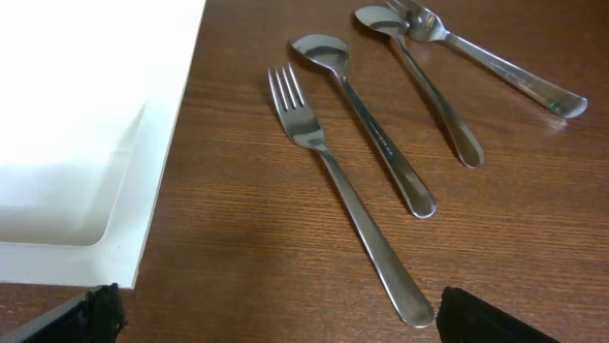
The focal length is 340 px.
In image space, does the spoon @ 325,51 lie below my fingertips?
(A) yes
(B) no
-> (B) no
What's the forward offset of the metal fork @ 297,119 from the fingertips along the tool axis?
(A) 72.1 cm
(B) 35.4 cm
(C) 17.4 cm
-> (C) 17.4 cm
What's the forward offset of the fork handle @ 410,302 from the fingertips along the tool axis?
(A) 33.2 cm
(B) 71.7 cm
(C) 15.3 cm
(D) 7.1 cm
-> (D) 7.1 cm
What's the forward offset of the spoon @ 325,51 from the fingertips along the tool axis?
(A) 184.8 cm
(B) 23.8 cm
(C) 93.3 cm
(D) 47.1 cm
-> (B) 23.8 cm
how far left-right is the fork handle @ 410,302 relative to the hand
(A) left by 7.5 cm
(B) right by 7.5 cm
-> (B) right by 7.5 cm
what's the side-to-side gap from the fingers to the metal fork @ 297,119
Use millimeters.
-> right by 15 mm
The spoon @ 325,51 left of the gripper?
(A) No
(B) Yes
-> (A) No
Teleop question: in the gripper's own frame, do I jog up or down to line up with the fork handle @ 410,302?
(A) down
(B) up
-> (A) down
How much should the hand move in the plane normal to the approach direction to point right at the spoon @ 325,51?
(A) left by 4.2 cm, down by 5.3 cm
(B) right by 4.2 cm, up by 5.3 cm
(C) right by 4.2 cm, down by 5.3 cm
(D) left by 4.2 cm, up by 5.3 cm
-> (B) right by 4.2 cm, up by 5.3 cm
